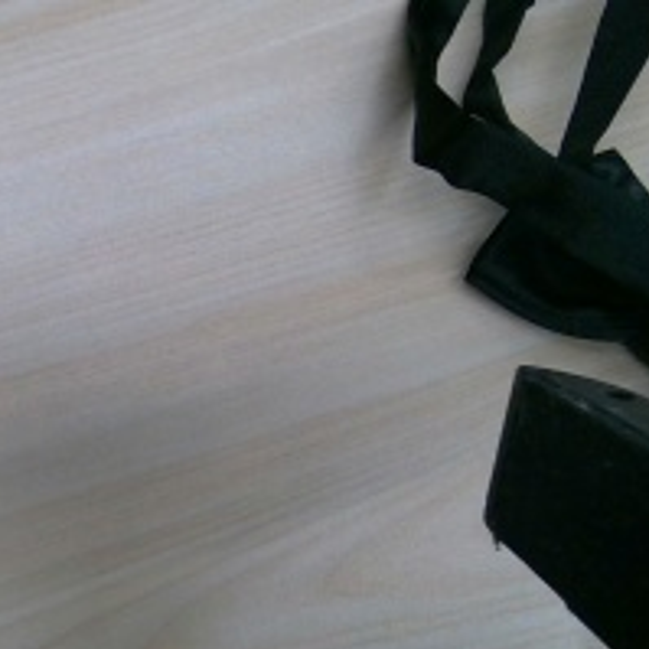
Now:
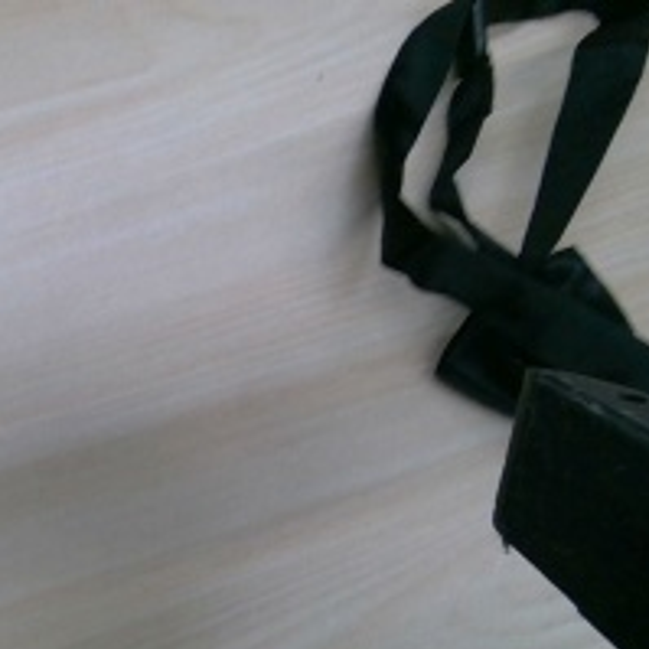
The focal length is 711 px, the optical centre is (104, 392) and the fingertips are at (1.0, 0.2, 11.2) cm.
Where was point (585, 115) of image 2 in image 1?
[629, 15]
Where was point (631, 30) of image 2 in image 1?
out of view
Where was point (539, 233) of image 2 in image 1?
[578, 135]
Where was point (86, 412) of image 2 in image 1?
[101, 316]
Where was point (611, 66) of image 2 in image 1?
out of view
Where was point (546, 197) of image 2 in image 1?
[585, 100]
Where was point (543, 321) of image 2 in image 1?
[581, 219]
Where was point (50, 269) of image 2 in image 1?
[65, 166]
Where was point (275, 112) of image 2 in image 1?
[303, 6]
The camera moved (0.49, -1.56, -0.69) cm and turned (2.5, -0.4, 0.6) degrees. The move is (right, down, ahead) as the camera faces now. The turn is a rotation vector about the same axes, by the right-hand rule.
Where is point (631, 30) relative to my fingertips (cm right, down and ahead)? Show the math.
In image 1: out of view, so can't triangulate
Depth ≈ 18.0 cm
Right of the camera ≈ 13.5 cm
Down from the camera ≈ -9.3 cm
Offset = (right, down, depth) - fingertips = (13.5, -9.3, 18.0) - (1.0, 0.2, 11.2) = (12.5, -9.5, 6.8) cm
Between the fingers? no
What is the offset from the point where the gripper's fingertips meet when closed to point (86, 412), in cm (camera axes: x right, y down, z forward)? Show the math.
In image 1: (101, 316)
Lens distortion: small
Without the rotation = (101, 316) rotated by (-2.5, 0.4, -0.6) degrees = (105, 347)
Parallax in y = 347 - 412 = -65 px
Pixels from centre = 347 - 392 = -45 px
Depth = (focal length × move down - pixels from centre × move ahead) / parallax = (711 × (-1.56) - (-45) × (-0.69)) / (-65) = (-1109.16 - 31.05) / (-65) = -1140.21 / (-65) = 17.5 cm
Right of the camera = (x - centre x) × depth / focal length = (86 - 104) × 17.5 / 711 = -0.4 cm
Down from the camera = (y - centre y) × depth / focal length = (412 - 392) × 17.5 / 711 = 0.5 cm
Offset = (right, down, depth) - fingertips = (-0.4, 0.5, 17.5) - (1.0, 0.2, 11.2) = (-1.4, 0.3, 6.3) cm
Between the fingers? no
